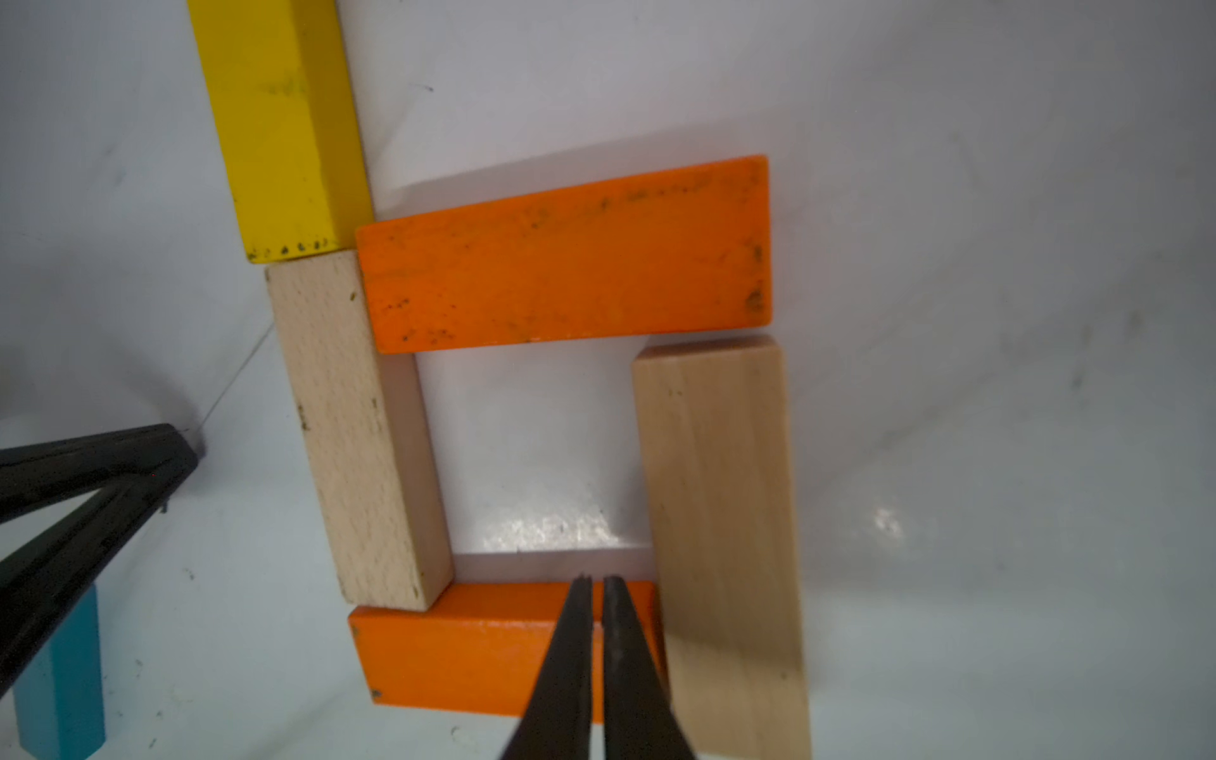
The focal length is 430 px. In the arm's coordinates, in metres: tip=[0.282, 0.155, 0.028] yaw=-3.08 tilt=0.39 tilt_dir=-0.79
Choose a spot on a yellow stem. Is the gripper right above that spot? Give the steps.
Yellow stem: pixel (282, 126)
Spot straight below the gripper: (615, 555)
Gap right in the image ≈ -0.075 m
Gap up in the image ≈ 0.099 m
Image right, in the arm's axes = (cos(yaw), sin(yaw)) = (cos(-3.08), sin(-3.08)) = (-0.998, -0.062)
Image up, in the arm's axes = (-sin(yaw), cos(yaw)) = (0.062, -0.998)
Move = gap right × image right + gap up × image up = -0.075 × (-0.998, -0.062) + 0.099 × (0.062, -0.998) = (0.081, -0.094) m
Target = tip + move = (0.282, 0.155) + (0.081, -0.094) = (0.363, 0.061) m
Length of the move = √(0.081² + (-0.094)²) = 0.124 m
Lined up (within 0.02 m)? 0.124 ≥ 0.02, so no
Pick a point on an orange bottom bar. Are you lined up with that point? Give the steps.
Orange bottom bar: pixel (462, 652)
Spot straight below the gripper: (615, 555)
Gap right in the image ≈ -0.040 m
Gap up in the image ≈ -0.026 m
Image right, in the arm's axes = (cos(yaw), sin(yaw)) = (cos(-3.08), sin(-3.08)) = (-0.998, -0.062)
Image up, in the arm's axes = (-sin(yaw), cos(yaw)) = (0.062, -0.998)
Move = gap right × image right + gap up × image up = -0.040 × (-0.998, -0.062) + (-0.026) × (0.062, -0.998) = (0.038, 0.028) m
Target = tip + move = (0.282, 0.155) + (0.038, 0.028) = (0.320, 0.183) m
Length of the move = √(0.038² + 0.028²) = 0.047 m
Lined up (within 0.02 m)? 0.047 ≥ 0.02, so no
